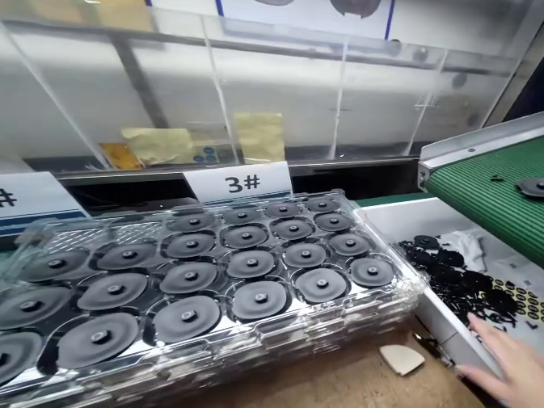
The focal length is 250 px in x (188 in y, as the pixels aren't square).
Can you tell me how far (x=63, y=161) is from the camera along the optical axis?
0.577 m

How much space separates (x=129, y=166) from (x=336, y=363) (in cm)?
59.4

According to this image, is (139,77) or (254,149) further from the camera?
(254,149)

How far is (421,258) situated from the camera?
461 millimetres

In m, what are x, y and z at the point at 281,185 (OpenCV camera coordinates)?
(0.029, -0.060, 0.640)

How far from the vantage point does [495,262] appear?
438mm

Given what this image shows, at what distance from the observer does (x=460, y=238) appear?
52.0cm

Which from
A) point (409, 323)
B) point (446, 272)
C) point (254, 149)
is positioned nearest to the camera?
point (409, 323)

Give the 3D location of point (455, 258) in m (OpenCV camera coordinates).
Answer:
(0.415, 0.164, 0.472)

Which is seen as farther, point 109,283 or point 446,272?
point 446,272

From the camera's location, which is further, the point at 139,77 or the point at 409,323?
the point at 139,77

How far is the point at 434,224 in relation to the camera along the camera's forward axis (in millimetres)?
583

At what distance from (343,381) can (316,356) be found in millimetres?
55

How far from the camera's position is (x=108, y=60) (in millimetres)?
473

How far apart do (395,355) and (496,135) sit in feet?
1.865

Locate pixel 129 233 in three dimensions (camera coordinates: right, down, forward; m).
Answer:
(-0.214, 0.065, 0.481)

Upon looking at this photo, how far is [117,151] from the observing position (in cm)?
57.2

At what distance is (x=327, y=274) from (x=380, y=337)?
0.195 metres

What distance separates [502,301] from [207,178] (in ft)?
2.266

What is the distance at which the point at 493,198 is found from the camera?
0.987ft

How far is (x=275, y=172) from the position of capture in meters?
0.621

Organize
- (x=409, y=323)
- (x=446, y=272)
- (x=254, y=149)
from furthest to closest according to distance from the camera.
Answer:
(x=254, y=149) → (x=446, y=272) → (x=409, y=323)

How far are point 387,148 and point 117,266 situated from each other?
2.027 feet
